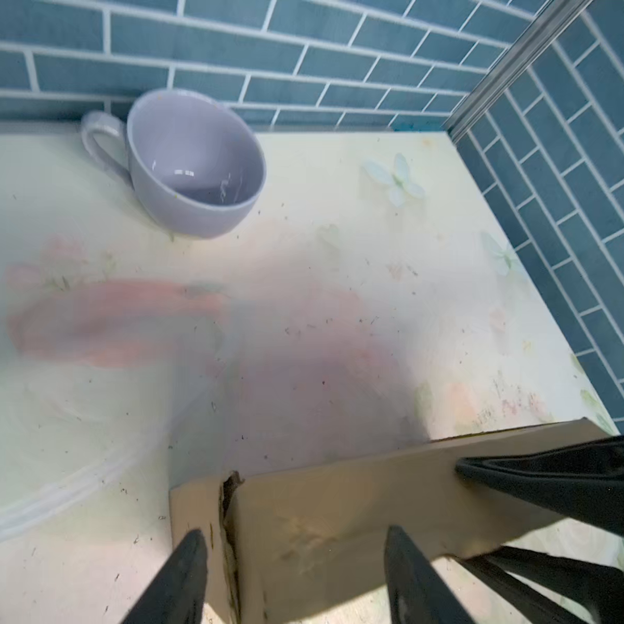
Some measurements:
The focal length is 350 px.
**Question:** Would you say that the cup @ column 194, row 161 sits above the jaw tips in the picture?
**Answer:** yes

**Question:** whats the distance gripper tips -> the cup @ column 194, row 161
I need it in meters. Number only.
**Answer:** 0.361

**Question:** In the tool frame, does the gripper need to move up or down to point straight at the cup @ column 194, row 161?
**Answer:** up

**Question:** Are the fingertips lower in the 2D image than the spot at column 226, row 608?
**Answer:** no

